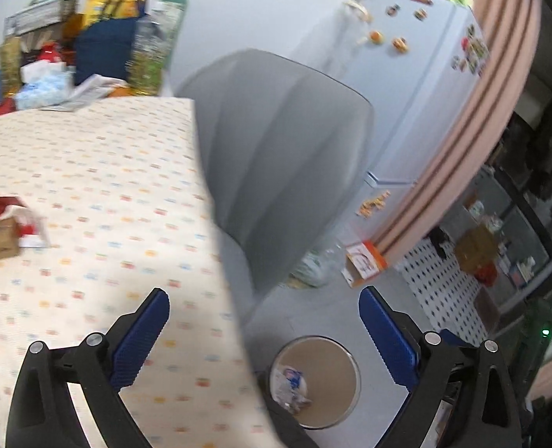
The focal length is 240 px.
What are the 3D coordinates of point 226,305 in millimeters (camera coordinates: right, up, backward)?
(-43, -73, -201)

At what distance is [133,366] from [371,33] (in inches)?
44.92

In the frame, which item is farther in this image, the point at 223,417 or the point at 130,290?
the point at 130,290

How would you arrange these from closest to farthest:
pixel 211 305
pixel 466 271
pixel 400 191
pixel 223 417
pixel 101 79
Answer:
pixel 223 417 → pixel 211 305 → pixel 101 79 → pixel 400 191 → pixel 466 271

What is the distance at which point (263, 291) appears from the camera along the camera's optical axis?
0.53 metres

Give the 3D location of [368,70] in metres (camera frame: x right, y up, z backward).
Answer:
(0.391, 0.632, -0.788)

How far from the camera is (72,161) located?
229 millimetres

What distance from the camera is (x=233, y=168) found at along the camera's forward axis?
1.865 ft

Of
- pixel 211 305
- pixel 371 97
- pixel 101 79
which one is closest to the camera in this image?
pixel 211 305

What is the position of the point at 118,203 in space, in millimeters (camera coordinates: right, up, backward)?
(-171, 22, -220)

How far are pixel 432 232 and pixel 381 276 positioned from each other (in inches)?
47.07

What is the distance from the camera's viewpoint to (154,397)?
0.393 feet

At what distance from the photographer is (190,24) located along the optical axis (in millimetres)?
609

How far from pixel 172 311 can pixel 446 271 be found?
7.563 ft

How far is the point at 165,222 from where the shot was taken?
23.0cm

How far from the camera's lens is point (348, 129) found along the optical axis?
1.314 feet

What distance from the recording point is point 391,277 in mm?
1428

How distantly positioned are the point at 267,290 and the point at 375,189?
66.0 cm

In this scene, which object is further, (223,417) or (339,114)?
(339,114)

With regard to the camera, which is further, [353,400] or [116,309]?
[353,400]

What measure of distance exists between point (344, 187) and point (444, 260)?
2.13 metres

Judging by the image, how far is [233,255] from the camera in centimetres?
59.8

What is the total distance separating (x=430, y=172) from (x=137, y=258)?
1306 millimetres
